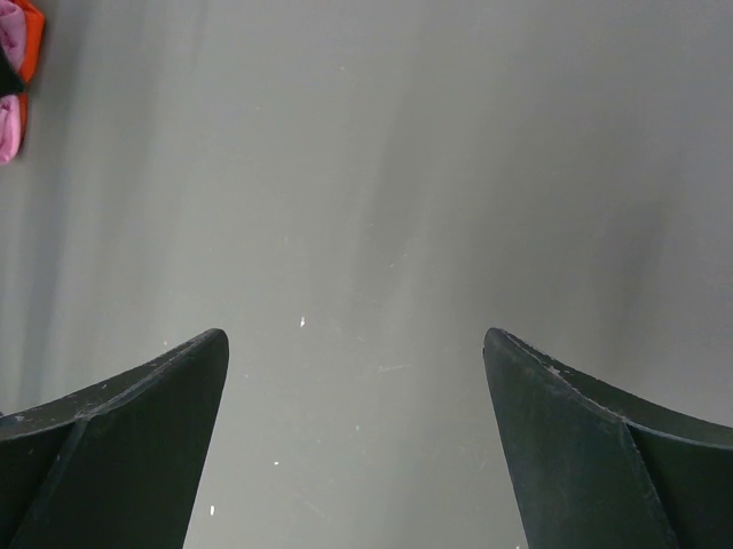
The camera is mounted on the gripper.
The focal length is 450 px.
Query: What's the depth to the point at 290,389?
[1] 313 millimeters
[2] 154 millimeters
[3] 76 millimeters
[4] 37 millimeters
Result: [1]
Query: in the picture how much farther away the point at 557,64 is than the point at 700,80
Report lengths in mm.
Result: 30 millimeters.
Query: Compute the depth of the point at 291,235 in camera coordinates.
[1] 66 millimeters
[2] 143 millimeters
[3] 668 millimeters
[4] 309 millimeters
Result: [4]
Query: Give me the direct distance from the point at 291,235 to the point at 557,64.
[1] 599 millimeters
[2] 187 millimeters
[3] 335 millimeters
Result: [2]
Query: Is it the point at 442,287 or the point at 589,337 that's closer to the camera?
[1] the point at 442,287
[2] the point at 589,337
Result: [2]
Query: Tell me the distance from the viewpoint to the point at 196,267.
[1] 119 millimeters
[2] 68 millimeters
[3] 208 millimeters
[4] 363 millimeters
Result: [4]
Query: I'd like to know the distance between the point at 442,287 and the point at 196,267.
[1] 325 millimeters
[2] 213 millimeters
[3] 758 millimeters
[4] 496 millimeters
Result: [2]
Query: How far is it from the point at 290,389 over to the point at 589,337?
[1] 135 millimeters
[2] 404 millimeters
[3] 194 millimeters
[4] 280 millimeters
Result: [3]
